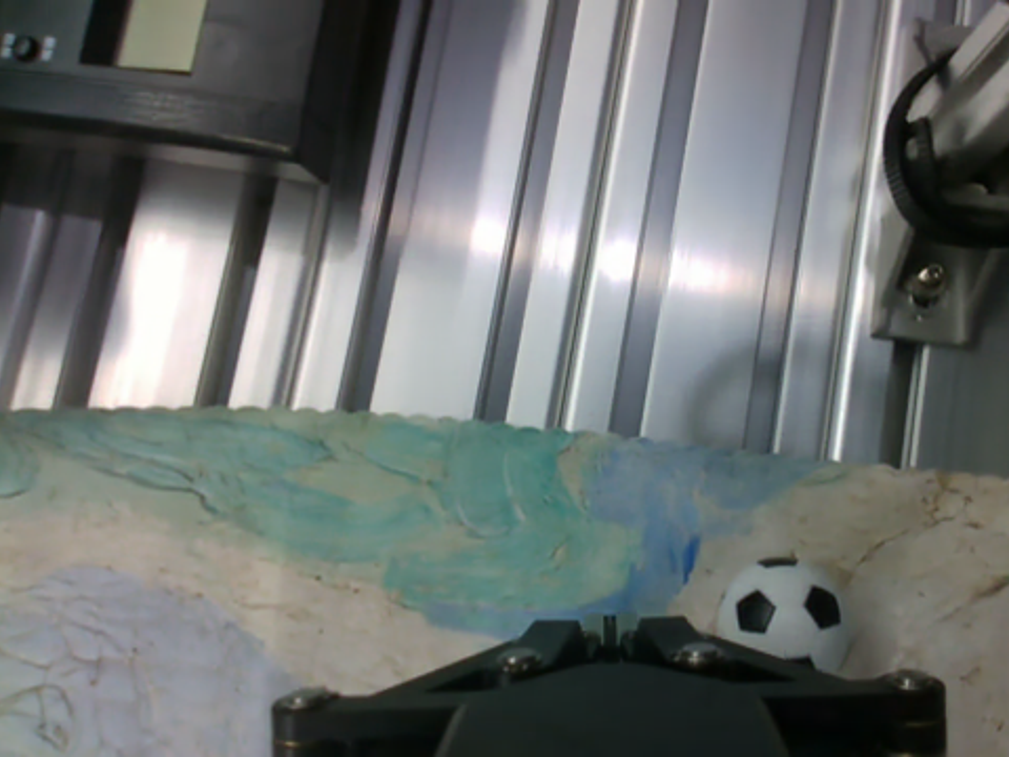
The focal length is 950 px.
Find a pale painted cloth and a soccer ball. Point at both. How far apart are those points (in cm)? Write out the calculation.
Pale painted cloth: pixel (211, 558), depth ≈ 26.6 cm
Soccer ball: pixel (780, 610), depth ≈ 23.9 cm
Offset in the image plane ≈ 15.5 cm
Depth offset = 26.6 − 23.9 = 2.7 cm
Distance = √(offset in the image plane² + depth offset²) = √(15.5² + 2.7²) = 15.7 cm
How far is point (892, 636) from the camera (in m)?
0.27
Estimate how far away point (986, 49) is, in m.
0.22
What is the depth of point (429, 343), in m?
0.28
